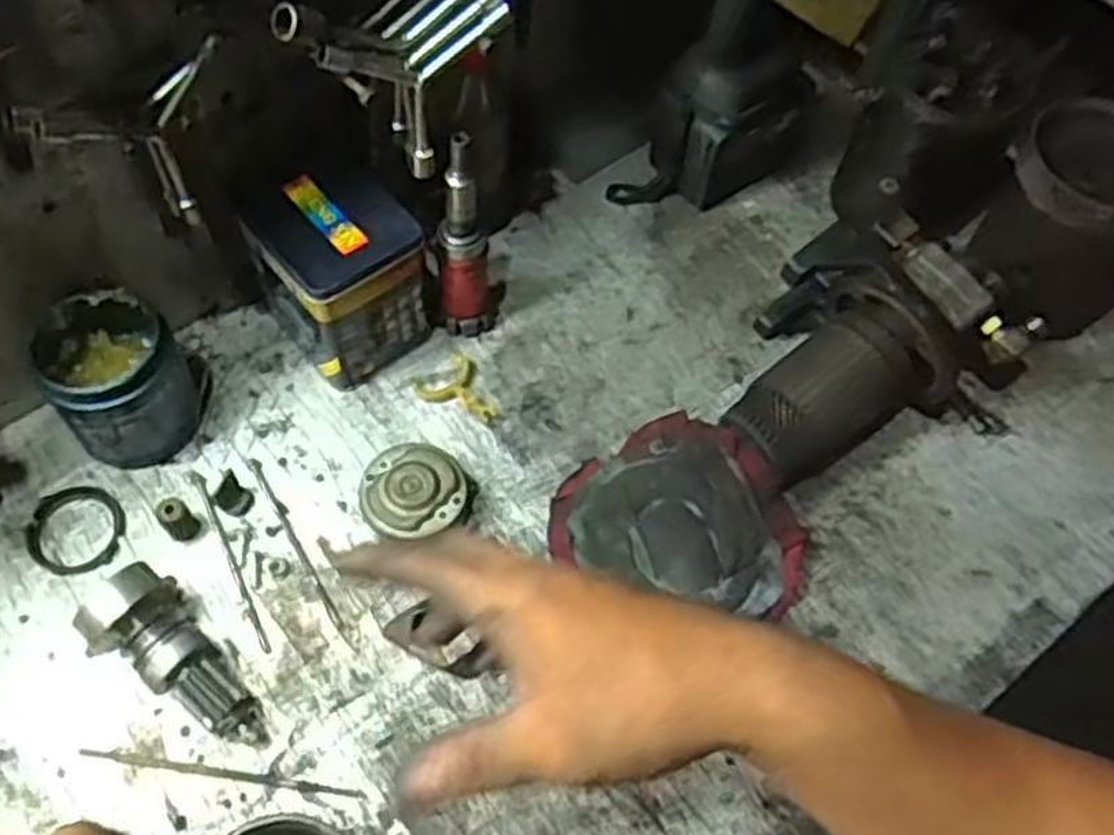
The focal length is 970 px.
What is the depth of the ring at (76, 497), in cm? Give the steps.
Edge pixels: (24, 529), (127, 529)
True size ≈ 7.2 cm
Size in pixels = 127 - 24 = 103 px
Distance = focal length × true size / size in pixels = 970 × 7.2 / 103 = 67.8 cm
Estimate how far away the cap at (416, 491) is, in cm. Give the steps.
Edge pixels: (358, 491), (474, 491)
True size ≈ 8.1 cm
Size in pixels = 474 - 358 = 116 px
Distance = focal length × true size / size in pixels = 970 × 8.1 / 116 = 67.7 cm
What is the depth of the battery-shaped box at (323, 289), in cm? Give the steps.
Edge pixels: (294, 176), (369, 378)
True size ≈ 15.9 cm
Size in pixels = √((369 - 294)² + (378 - 176)²) = 215 px
Distance = focal length × true size / size in pixels = 970 × 15.9 / 215 = 71.7 cm
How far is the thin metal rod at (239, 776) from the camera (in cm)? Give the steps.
Edge pixels: (79, 750), (366, 796)
True size ≈ 17.9 cm
Size in pixels = √((366 - 79)² + (796 - 750)²) = 291 px
Distance = focal length × true size / size in pixels = 970 × 17.9 / 291 = 59.7 cm
